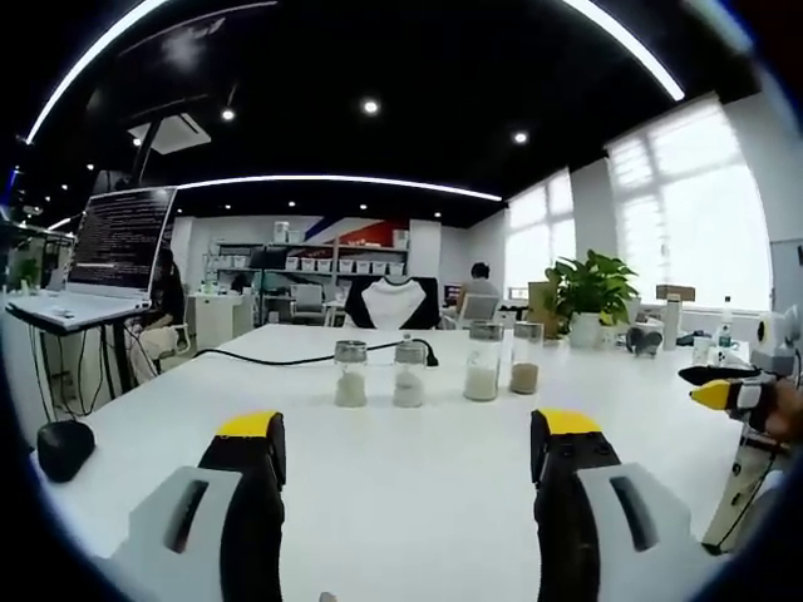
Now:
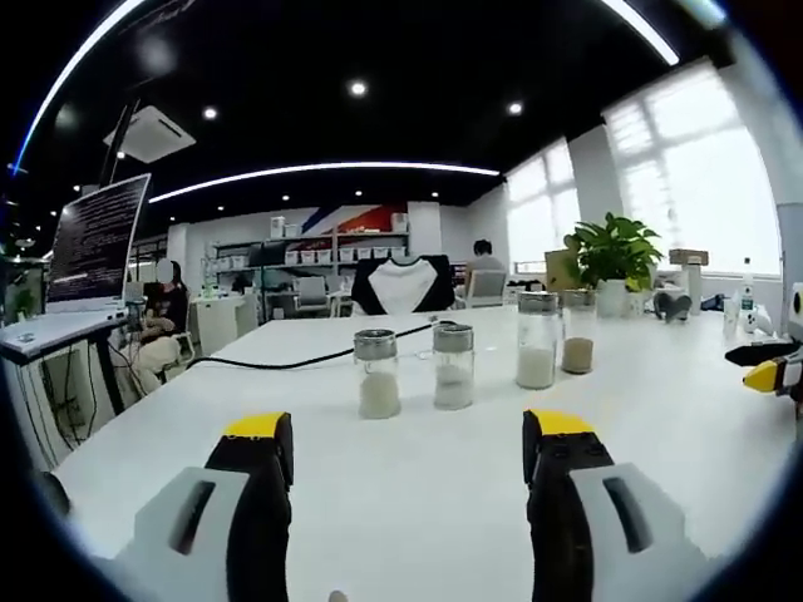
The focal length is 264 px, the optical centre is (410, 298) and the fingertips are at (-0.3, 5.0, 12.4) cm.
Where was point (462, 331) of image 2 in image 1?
[417, 348]
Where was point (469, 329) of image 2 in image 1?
[426, 347]
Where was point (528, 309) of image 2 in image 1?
[478, 336]
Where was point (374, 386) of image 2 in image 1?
[347, 383]
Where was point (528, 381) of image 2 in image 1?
[473, 393]
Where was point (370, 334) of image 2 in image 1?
[348, 343]
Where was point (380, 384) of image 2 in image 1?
[352, 382]
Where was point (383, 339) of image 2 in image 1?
[357, 348]
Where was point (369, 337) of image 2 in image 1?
[347, 345]
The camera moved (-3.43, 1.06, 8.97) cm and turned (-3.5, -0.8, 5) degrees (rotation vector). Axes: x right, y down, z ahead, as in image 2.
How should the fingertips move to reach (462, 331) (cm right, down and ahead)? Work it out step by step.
In image 1: (417, 348)
Lens distortion: small
With the camera's turn undone = (417, 348) rotated by (3.5, 0.8, -5) degrees = (424, 331)
Shift in x = 424 − 462 = -38 px
Pixels from centre = 424 − 410 = 14 px
Depth = (focal length × move right − pixels from centre × move ahead) / shift = (264 × (-3.43) − 14 × 8.97) / (-38) = (-905.52 − 125.58) / (-38) = -1031.1 / (-38) = 27.1 cm
Right of the camera ≈ 5.5 cm
Down from the camera ≈ 3.5 cm
Offset = (right, down, depth) − fingertips = (5.5, 3.5, 27.1) − (-0.3, 5.0, 12.4) = (5.8, -1.5, 14.7) cm
Would the fingertips close on that exact spot? no
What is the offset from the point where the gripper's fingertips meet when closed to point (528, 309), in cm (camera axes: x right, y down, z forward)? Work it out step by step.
In image 1: (478, 336)
Lens distortion: too large to triangulate
Depth by eye ≈ 29.6 cm
Right of the camera ≈ 14.4 cm
Down from the camera ≈ 1.3 cm
Offset = (right, down, depth) − fingertips = (14.4, 1.3, 29.6) − (-0.3, 5.0, 12.4) = (14.7, -3.7, 17.2) cm
Would the fingertips close on that exact spot? no
